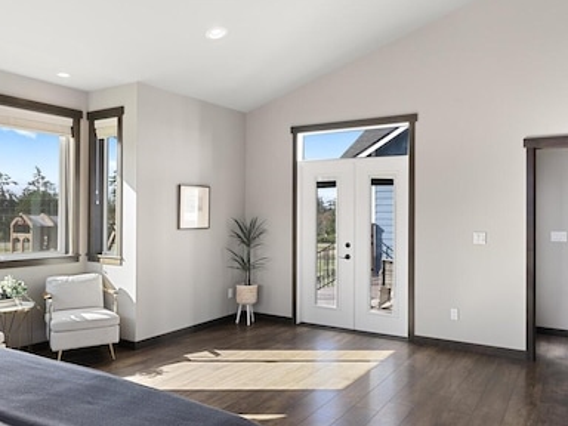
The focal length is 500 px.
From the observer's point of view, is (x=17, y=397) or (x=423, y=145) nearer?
(x=17, y=397)

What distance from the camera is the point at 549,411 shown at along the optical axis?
11.5 feet

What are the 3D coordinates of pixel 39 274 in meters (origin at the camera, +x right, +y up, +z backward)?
(-2.50, -0.63, -5.07)

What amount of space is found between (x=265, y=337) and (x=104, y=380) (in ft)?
12.2

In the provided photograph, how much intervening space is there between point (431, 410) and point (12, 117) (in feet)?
15.0

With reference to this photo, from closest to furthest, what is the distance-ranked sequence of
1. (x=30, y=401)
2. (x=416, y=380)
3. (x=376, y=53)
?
(x=30, y=401) → (x=416, y=380) → (x=376, y=53)

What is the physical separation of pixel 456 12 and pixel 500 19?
463 millimetres

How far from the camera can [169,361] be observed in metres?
4.69

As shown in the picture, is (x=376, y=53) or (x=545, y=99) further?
(x=376, y=53)

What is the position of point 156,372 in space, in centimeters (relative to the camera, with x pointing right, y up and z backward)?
(-113, -141, -437)

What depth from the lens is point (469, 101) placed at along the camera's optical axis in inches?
204

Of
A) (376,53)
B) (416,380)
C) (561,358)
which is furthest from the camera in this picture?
(376,53)

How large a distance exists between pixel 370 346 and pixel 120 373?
254 cm

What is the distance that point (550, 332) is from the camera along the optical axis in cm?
588

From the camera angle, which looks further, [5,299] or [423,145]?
[423,145]

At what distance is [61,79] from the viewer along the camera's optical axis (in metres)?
5.09

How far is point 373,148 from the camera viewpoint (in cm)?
586

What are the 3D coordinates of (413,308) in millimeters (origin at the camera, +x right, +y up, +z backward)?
(1429, -1056, -5466)

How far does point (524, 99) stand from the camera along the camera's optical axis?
491cm

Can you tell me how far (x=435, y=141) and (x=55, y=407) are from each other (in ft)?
15.2

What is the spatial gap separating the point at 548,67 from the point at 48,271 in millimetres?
5385

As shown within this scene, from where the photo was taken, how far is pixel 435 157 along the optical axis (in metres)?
5.37

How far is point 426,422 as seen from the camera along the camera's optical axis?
331 centimetres
